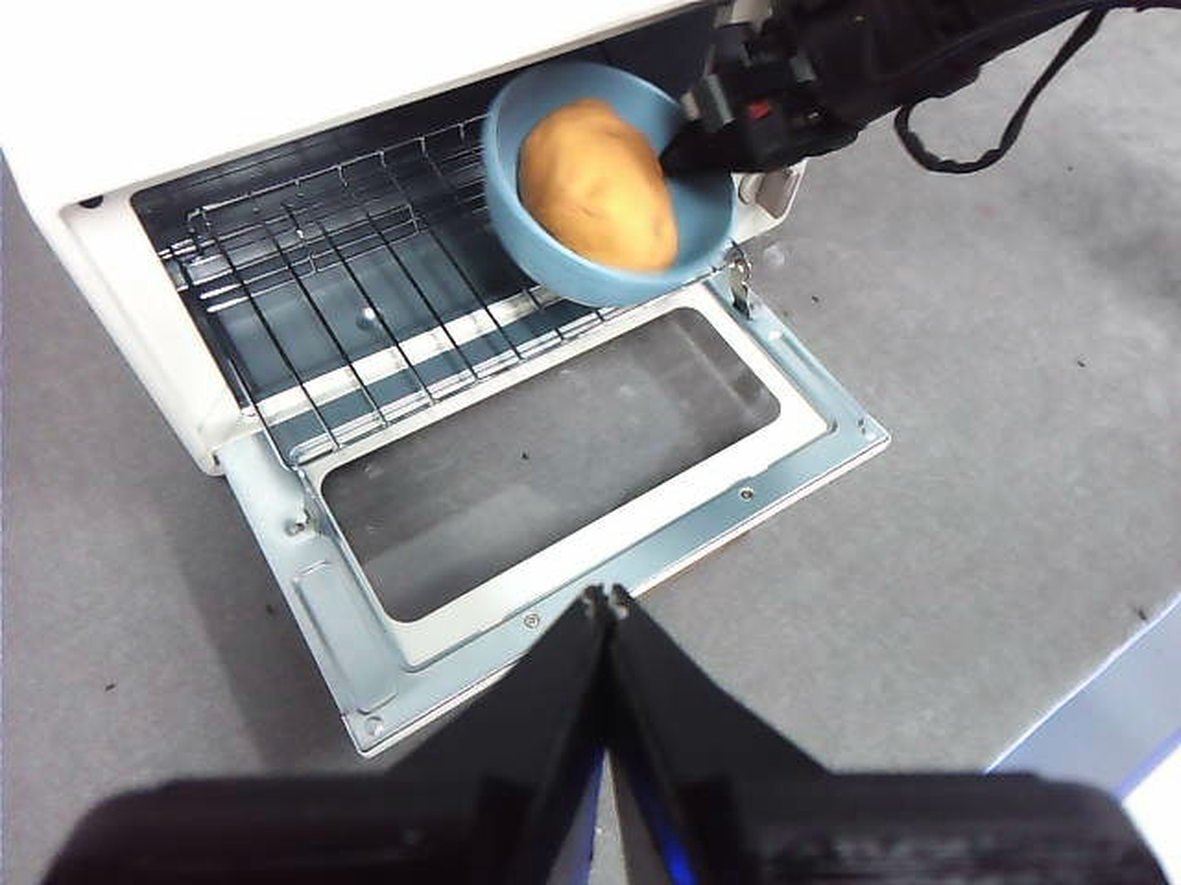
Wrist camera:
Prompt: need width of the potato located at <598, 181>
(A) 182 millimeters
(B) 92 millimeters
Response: B

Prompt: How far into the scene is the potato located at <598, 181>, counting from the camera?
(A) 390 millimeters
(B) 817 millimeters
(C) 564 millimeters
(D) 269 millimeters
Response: A

